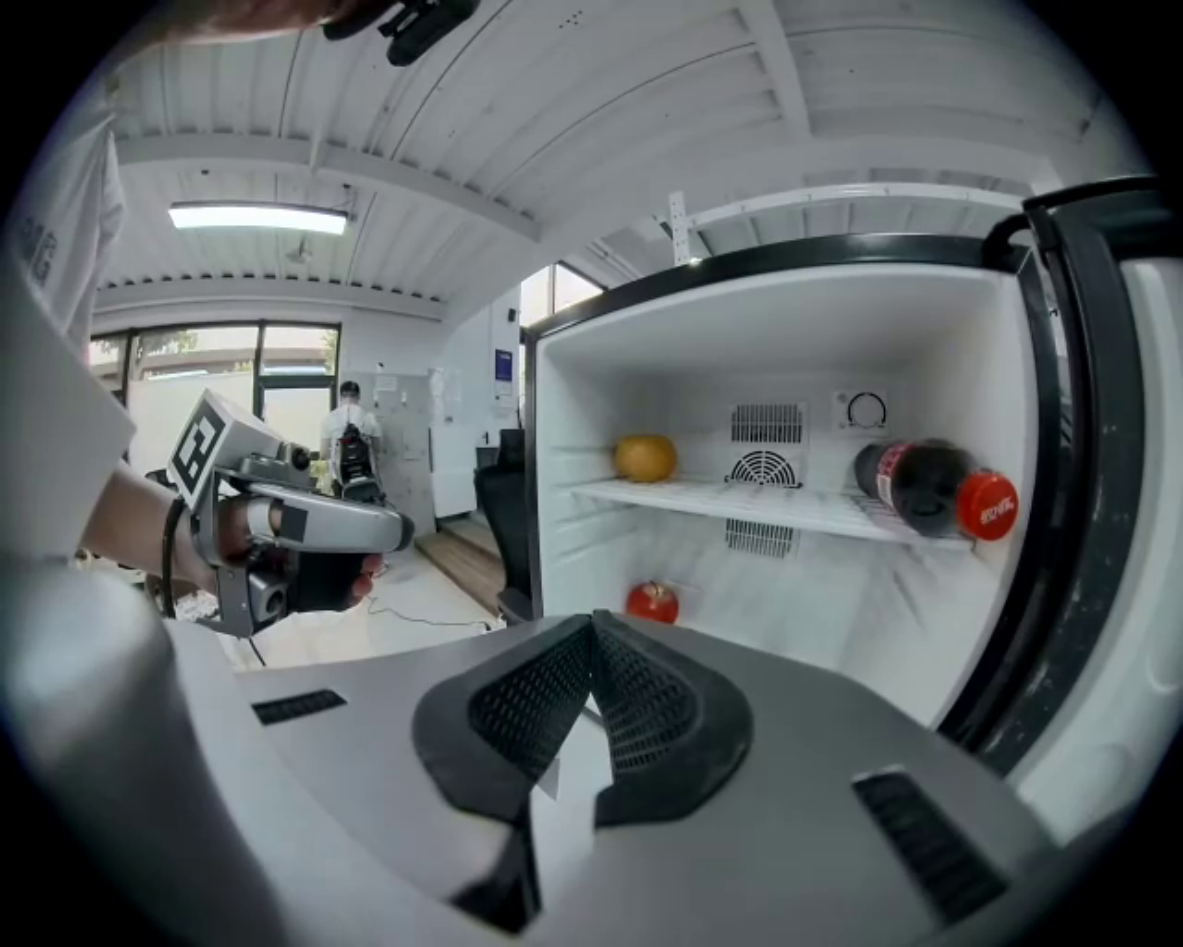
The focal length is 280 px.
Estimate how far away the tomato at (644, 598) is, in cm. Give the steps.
Actual size: about 8.2 cm
Opposite edges: (626, 595), (679, 606)
Apparent size = sqrt((679 - 626)^2 + (606 - 595)^2) = 54 px
Distance = focal length * actual size / apparent size = 280 * 8.2 / 54 = 42.5 cm
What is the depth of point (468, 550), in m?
2.402
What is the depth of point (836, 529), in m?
0.154
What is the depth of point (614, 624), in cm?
9.6
